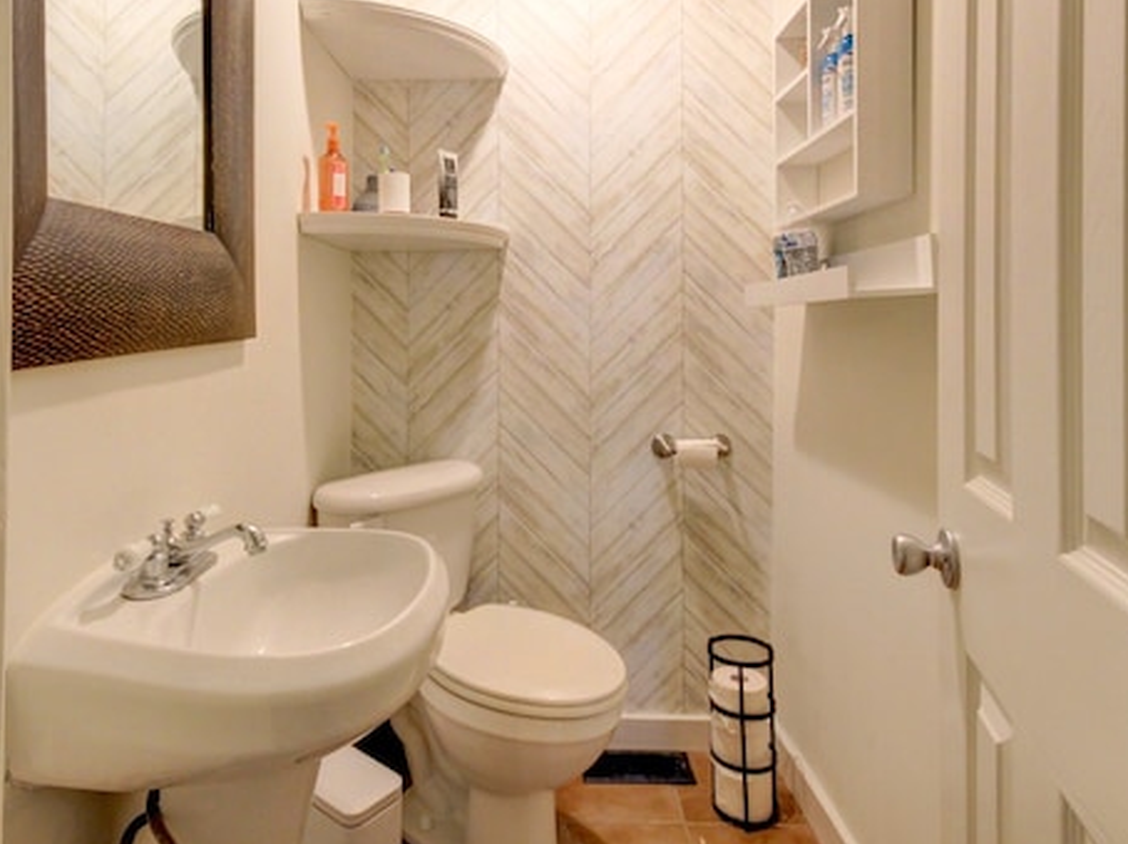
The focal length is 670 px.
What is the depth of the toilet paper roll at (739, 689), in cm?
162.6
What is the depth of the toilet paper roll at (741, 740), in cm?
161.5
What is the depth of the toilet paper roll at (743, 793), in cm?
160.4
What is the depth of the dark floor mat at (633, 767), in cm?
179.0
